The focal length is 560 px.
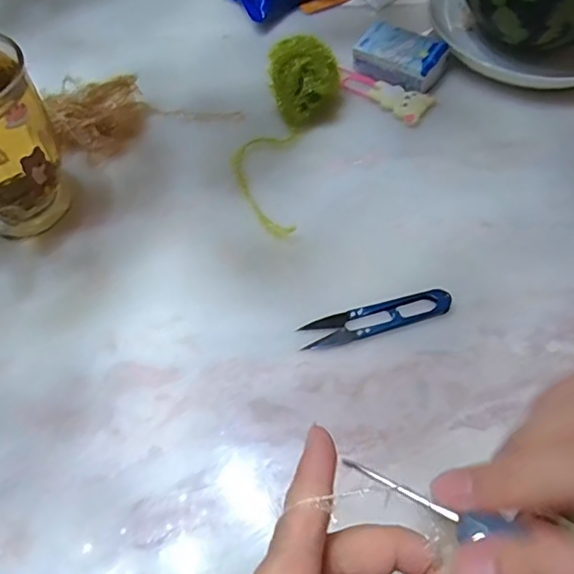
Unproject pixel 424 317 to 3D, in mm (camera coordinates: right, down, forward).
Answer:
(92, 20, 374)

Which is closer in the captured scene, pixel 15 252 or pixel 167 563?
pixel 167 563

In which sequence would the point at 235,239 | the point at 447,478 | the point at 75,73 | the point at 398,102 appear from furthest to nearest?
the point at 75,73 > the point at 398,102 > the point at 235,239 > the point at 447,478

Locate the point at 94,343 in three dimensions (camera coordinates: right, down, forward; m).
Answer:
(-0.131, 0.038, 0.378)

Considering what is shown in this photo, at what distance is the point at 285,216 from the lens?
0.423 meters

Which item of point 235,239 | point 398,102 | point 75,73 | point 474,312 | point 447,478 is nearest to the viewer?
point 447,478

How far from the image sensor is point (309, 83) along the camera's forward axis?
1.495 ft

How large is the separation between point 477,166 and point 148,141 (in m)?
0.275

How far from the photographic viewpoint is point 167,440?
33.8 centimetres

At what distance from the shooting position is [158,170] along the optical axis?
0.458 metres

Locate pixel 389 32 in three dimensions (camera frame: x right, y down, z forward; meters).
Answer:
(0.093, -0.232, 0.507)

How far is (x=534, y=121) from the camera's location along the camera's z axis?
477 mm

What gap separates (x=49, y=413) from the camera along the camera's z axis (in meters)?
0.351

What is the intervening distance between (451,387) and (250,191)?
21.3 centimetres

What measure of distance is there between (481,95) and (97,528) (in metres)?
0.453

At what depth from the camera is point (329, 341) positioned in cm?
36.9

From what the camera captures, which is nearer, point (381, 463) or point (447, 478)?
point (447, 478)

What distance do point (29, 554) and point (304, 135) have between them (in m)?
0.359

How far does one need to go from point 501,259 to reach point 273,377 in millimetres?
186

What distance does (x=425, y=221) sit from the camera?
419 mm

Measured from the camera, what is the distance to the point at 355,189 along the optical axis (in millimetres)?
436

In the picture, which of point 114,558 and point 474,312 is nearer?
point 114,558

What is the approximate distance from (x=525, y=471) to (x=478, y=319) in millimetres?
223
